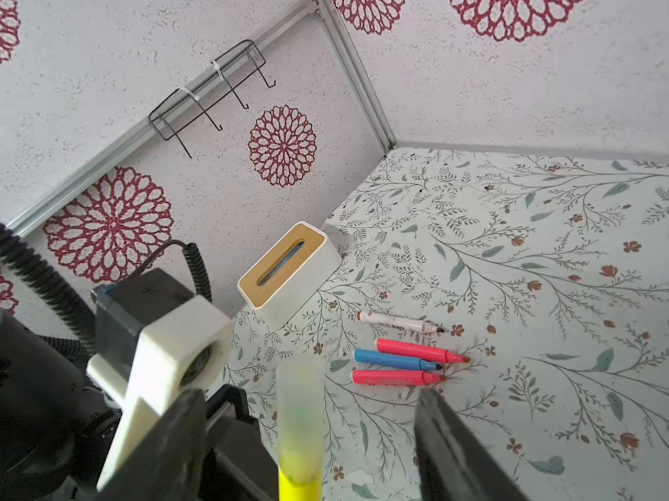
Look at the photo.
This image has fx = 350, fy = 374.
Which object is farther from the gripper's fingertips in 3D space, the white pen seen at (398, 322) or the translucent pen cap seen at (301, 413)?
white pen
Quick check: is the hand left or right of the pink pen seen at (395, 377) in the frame?
left
In terms of the image's left and right, which way does the red pen seen at (419, 351) go to reach the translucent pen cap seen at (301, 413)?
left
Against the translucent pen cap seen at (301, 413) as a reference, what is the depth of the pink pen seen at (395, 377) relative to the camera? Answer farther or closer.
farther
If the robot picked up the red pen seen at (419, 351) and set it down at the translucent pen cap seen at (301, 413), would the object move farther from the camera or closer to the camera?
closer
